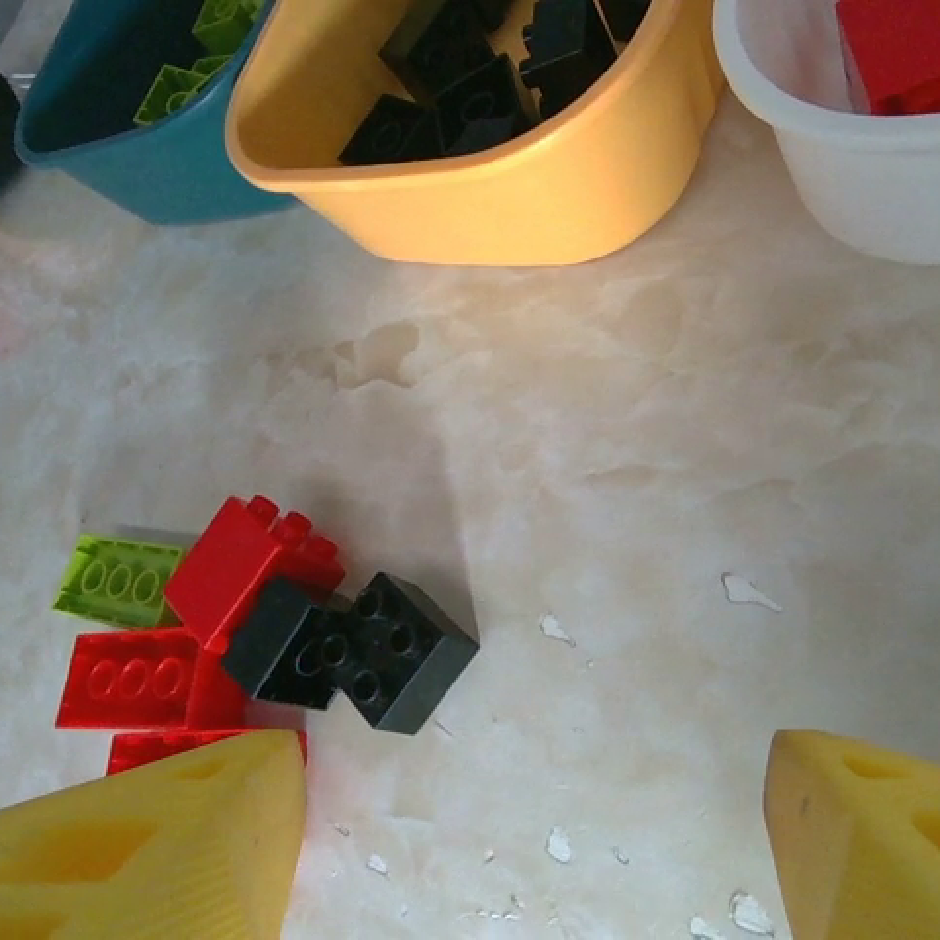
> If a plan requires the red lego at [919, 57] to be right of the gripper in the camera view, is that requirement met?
yes
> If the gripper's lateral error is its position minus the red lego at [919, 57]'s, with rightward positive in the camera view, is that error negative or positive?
negative
